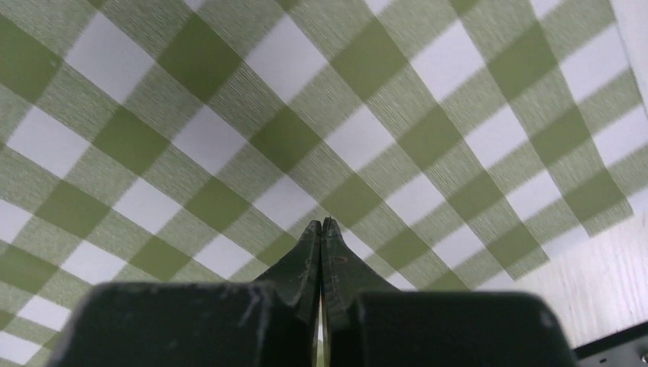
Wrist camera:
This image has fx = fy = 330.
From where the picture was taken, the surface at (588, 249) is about 209 millimetres away.
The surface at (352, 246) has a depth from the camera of 188 millimetres.
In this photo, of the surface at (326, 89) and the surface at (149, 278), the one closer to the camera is the surface at (326, 89).
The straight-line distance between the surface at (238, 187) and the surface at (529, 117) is 146 millimetres.
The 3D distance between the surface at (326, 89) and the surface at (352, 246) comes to 90 millimetres.
